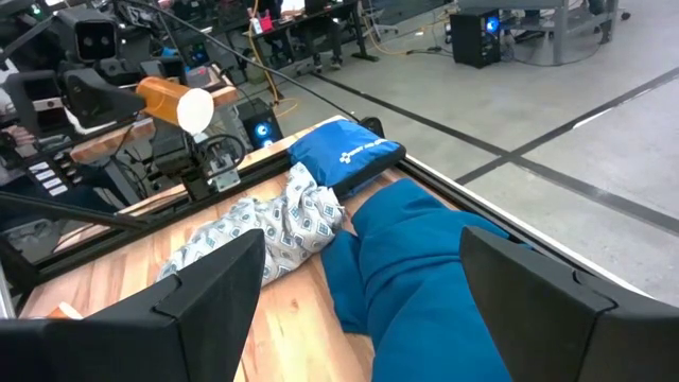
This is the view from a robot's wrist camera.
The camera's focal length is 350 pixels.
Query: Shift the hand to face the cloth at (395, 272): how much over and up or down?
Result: 4.8 centimeters right / 15.0 centimeters down.
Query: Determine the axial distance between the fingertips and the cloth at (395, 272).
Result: 21.1 centimeters.
